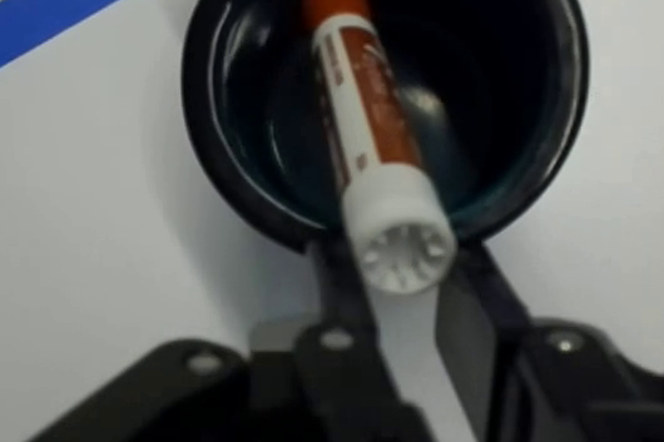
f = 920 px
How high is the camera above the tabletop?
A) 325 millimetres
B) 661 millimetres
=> A
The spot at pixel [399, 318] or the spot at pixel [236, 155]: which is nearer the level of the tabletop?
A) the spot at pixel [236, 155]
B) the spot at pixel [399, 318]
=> B
